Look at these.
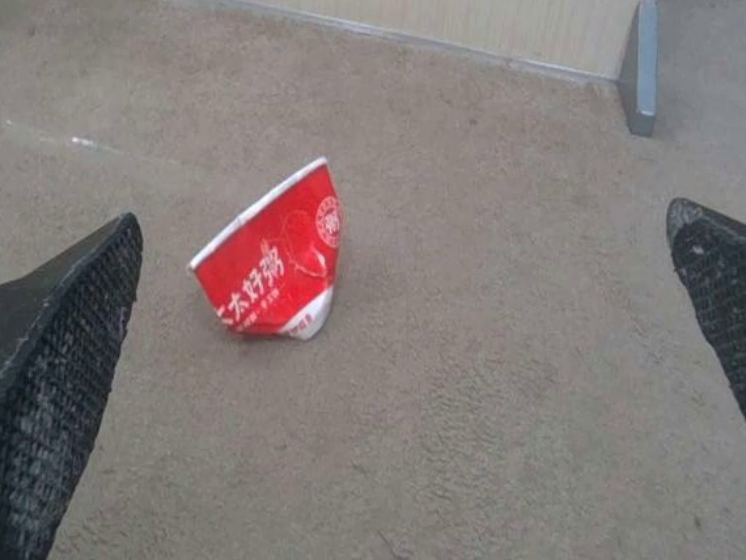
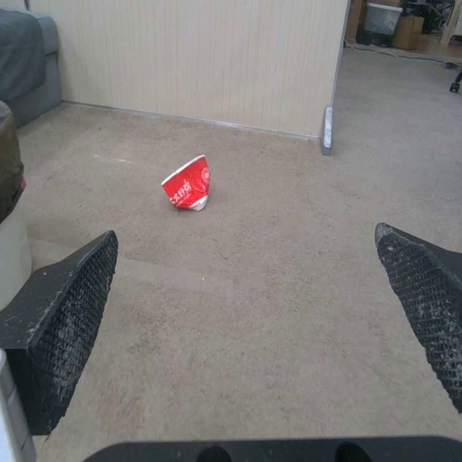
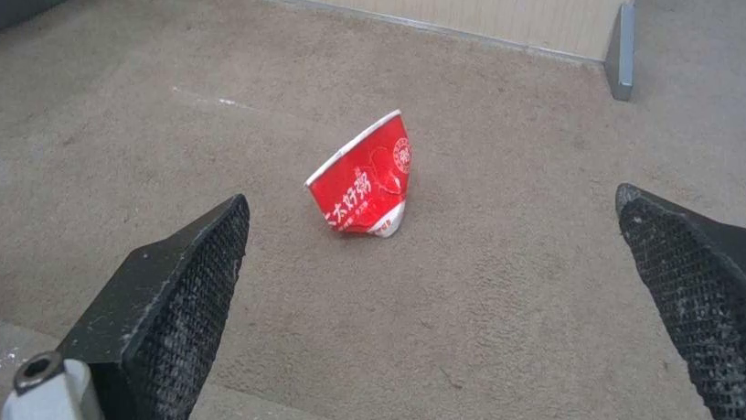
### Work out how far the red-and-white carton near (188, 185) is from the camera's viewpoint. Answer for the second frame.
Close to 35.1in.

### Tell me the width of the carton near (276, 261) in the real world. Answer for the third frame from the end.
5.3in wide.

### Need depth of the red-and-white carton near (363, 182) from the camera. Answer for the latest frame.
The red-and-white carton near (363, 182) sits about 22.6in away.

